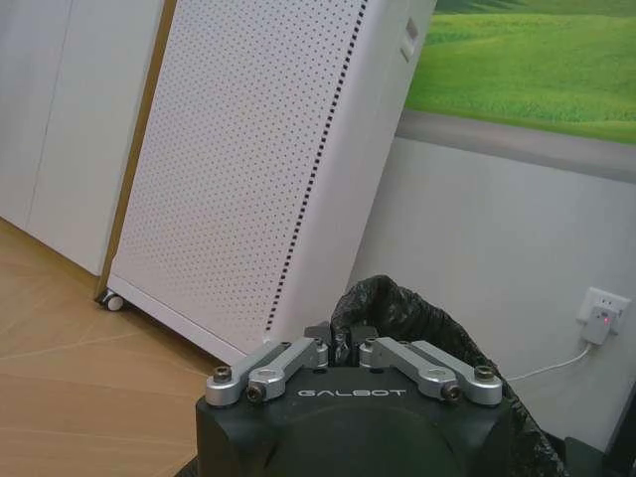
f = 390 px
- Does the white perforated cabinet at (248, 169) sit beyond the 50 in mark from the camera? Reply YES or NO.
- NO.
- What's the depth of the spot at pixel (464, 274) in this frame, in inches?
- 42.0 in.
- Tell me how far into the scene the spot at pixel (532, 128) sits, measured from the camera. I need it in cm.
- 99.4 cm.
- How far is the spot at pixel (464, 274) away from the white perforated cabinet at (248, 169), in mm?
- 642 mm.
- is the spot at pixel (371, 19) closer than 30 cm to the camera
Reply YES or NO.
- NO.
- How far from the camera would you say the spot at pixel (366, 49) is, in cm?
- 72.7 cm.
